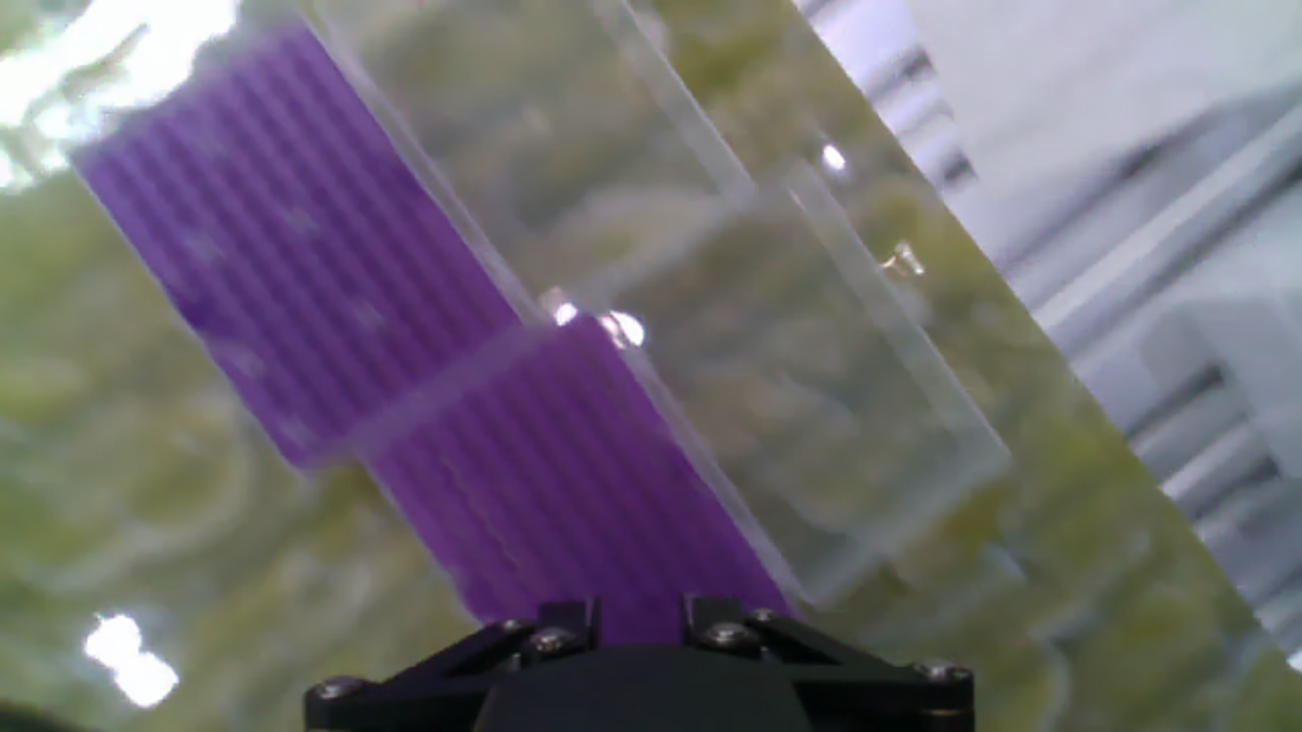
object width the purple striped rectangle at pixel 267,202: 76 millimeters
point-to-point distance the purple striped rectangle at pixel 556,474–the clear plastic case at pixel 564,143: 116 millimeters
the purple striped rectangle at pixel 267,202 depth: 263 millimeters
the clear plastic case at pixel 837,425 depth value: 311 millimeters
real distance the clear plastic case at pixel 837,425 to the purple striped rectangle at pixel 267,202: 191 millimeters
